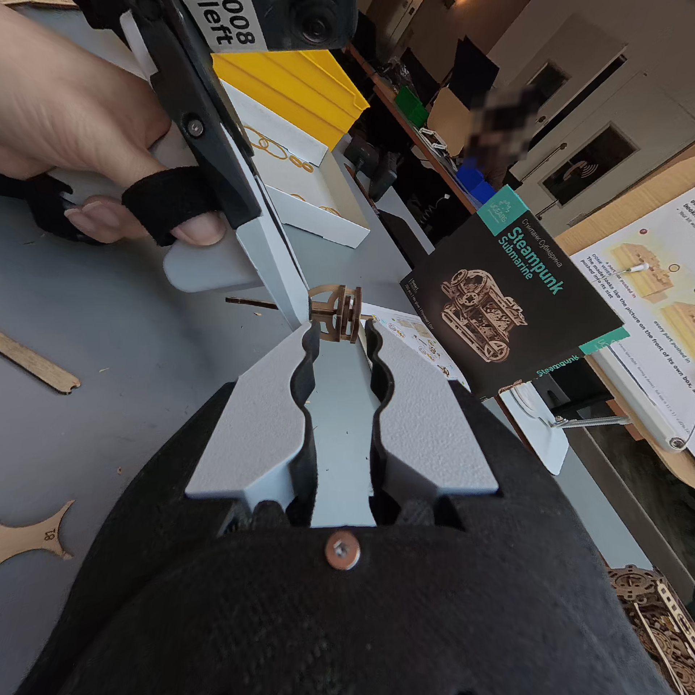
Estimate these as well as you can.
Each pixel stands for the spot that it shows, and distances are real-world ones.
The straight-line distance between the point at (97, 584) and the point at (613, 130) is 5.1 meters.
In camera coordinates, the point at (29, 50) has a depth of 0.1 meters.
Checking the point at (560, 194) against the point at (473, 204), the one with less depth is the point at (473, 204).
